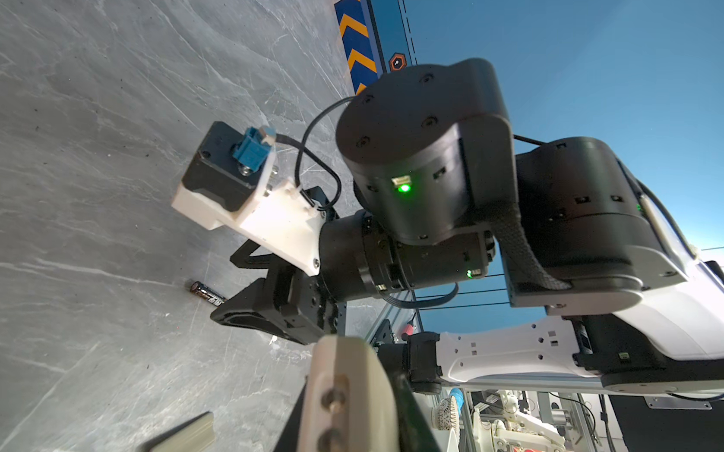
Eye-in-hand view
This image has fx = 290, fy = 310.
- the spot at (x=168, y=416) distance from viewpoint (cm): 22.0
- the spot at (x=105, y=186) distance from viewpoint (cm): 20.7
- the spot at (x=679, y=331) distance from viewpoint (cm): 22.4
